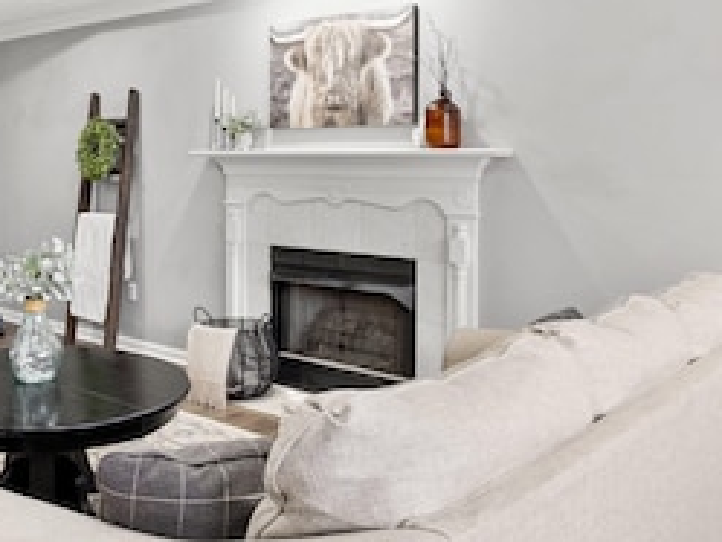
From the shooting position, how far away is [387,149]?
14.6 ft

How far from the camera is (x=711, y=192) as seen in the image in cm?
378

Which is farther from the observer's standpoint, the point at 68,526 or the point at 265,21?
the point at 265,21

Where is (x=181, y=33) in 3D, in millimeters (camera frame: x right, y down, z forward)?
(-1118, -1481, 5323)

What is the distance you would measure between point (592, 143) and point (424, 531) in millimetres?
3105

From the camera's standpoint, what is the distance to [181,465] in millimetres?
1557

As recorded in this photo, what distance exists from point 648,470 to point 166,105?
169 inches

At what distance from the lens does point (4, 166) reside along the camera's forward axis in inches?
255

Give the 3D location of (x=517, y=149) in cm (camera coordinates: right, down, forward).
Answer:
(67, -56, 422)

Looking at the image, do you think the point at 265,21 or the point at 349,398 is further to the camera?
the point at 265,21

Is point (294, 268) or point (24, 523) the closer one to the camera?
point (24, 523)

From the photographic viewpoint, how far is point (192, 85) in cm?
530

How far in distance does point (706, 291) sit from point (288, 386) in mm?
2773

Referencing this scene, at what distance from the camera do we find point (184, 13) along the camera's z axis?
17.4 feet

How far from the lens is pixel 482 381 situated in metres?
1.53

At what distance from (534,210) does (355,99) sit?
107 centimetres

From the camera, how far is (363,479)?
4.09ft

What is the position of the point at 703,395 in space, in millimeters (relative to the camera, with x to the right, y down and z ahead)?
(668, 243, 2043)

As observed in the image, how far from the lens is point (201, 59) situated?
525 cm

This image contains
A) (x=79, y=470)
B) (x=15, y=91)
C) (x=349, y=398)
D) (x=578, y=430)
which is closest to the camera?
(x=349, y=398)

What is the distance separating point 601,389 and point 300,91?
3330 mm

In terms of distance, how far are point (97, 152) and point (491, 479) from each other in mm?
4703

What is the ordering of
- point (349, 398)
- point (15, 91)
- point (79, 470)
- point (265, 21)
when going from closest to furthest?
1. point (349, 398)
2. point (79, 470)
3. point (265, 21)
4. point (15, 91)
